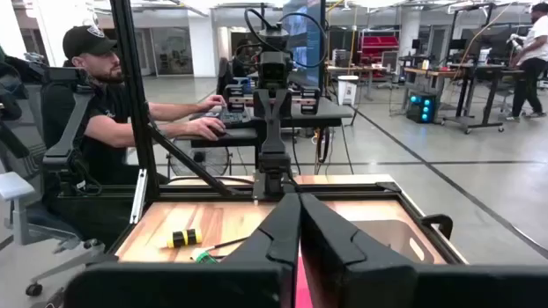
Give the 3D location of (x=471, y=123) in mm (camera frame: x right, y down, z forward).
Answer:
(3090, -474, 4463)

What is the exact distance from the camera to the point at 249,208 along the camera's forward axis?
31.92 inches

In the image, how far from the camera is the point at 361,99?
6439mm

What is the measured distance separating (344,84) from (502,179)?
3.409 m

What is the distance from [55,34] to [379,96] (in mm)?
5821

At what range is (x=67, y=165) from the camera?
0.720 metres

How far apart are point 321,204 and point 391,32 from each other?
596.5cm

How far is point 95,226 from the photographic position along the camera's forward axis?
31.37 inches

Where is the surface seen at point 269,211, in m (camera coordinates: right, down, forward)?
(-0.014, 0.160, 0.796)

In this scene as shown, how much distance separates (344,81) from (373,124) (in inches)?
55.01

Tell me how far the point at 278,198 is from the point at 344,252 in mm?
785

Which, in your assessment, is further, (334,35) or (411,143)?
(334,35)

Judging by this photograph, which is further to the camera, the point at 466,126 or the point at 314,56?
the point at 466,126

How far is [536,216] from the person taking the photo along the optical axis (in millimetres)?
2280

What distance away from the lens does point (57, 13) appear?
364.2 cm

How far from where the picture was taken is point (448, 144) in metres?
3.858

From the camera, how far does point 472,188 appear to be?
2718mm

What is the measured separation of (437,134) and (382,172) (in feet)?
5.988

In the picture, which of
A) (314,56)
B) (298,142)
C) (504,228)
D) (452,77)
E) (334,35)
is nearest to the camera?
(314,56)

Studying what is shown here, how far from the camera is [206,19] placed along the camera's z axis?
469.4cm

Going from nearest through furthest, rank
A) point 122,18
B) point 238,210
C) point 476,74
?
point 122,18 < point 238,210 < point 476,74

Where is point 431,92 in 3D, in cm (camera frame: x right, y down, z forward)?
(264.9, -103.0, 482.3)

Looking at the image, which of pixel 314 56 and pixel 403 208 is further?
pixel 314 56
